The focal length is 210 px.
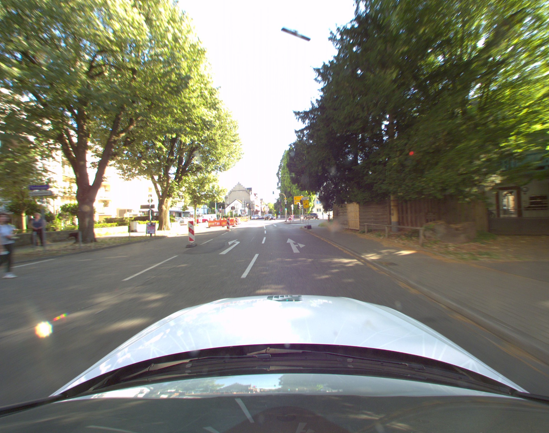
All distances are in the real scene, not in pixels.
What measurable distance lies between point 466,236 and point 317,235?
742 cm

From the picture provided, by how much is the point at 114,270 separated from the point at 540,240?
1334 cm

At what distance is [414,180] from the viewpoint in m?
7.83

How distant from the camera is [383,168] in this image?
9.23 meters

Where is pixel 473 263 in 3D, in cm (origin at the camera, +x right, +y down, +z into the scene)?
(485, 112, 501)

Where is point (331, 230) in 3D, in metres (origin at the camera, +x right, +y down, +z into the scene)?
(3.93, 0.97, 14.55)

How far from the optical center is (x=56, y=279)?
5.40 metres

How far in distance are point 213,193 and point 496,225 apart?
2941 cm

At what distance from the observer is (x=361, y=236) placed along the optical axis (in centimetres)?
1062

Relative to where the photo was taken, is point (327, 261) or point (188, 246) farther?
point (188, 246)

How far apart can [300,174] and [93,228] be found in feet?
50.4

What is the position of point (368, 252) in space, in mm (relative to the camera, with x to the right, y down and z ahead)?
(3110, 1187, 6924)

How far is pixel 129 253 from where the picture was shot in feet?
29.6

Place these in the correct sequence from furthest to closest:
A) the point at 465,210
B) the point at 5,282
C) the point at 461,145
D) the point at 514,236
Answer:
the point at 465,210 > the point at 514,236 > the point at 461,145 > the point at 5,282

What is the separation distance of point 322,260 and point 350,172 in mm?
8305

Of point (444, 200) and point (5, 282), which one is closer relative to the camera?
point (5, 282)

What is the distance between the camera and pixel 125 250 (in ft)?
32.3

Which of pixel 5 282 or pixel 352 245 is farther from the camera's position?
pixel 352 245

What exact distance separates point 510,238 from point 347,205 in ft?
26.7

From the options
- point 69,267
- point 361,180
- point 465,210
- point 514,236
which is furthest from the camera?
point 361,180

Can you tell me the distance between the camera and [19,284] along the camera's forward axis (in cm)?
520

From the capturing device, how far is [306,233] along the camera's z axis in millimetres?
15027

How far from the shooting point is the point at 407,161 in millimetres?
8236
